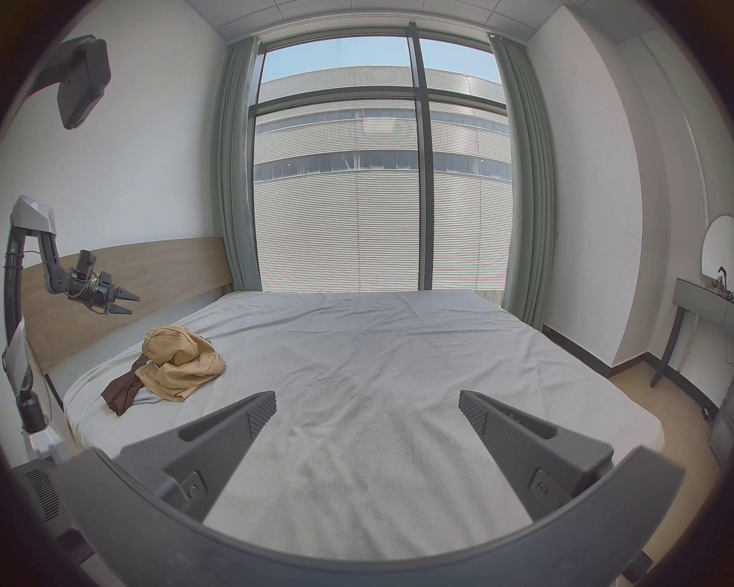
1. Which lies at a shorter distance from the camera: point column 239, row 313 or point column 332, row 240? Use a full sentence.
In this photo, of point column 239, row 313 and point column 332, row 240, the one closer to the camera is point column 239, row 313.
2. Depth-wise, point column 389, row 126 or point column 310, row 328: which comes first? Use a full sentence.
Of point column 389, row 126 and point column 310, row 328, the one in front from the camera's view is point column 310, row 328.
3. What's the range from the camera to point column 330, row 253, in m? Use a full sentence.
The estimated depth of point column 330, row 253 from the camera is 1.56 meters.
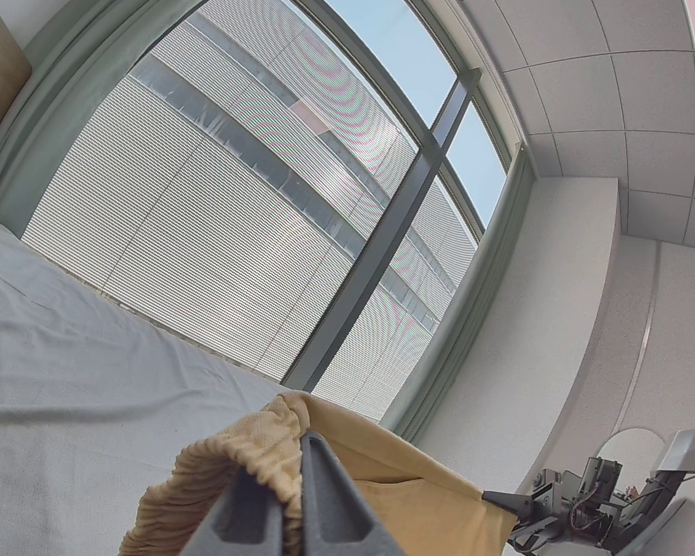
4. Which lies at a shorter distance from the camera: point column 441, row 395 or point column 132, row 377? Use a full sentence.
In this photo, of point column 441, row 395 and point column 132, row 377, the one closer to the camera is point column 132, row 377.
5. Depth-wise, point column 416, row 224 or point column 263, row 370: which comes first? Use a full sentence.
Of point column 416, row 224 and point column 263, row 370, the one in front from the camera's view is point column 263, row 370.
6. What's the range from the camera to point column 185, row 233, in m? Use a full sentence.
The estimated depth of point column 185, row 233 from the camera is 0.98 meters.
